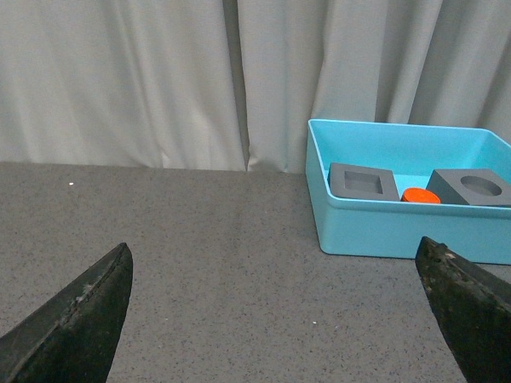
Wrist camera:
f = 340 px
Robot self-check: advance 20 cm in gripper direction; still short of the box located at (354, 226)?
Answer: yes
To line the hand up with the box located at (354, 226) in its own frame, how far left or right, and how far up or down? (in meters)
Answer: 0.138 m to the right, then 0.190 m down
